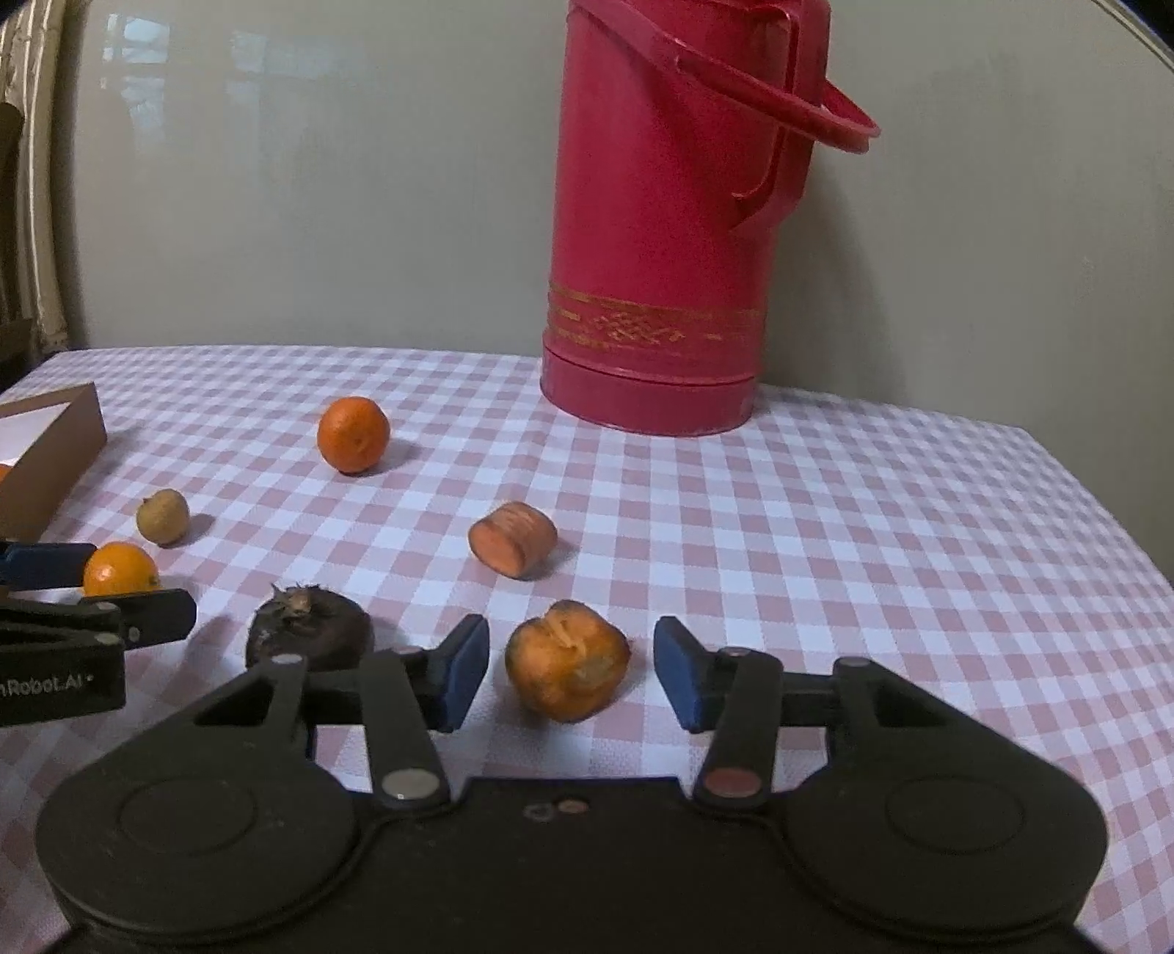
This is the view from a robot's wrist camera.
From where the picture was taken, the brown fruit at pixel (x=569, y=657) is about 5.7 in away.
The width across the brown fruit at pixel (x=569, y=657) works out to 1.3 in.
